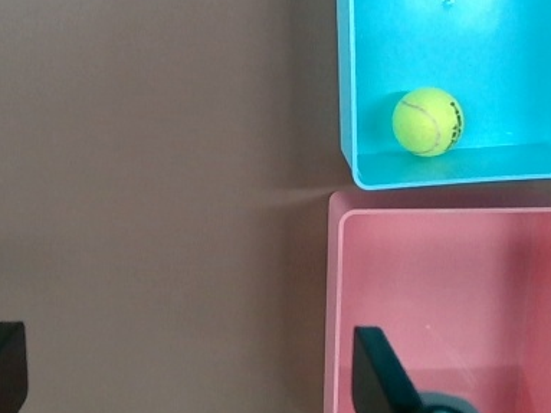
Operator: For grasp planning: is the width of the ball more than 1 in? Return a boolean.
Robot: true
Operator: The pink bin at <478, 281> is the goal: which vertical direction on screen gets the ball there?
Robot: down
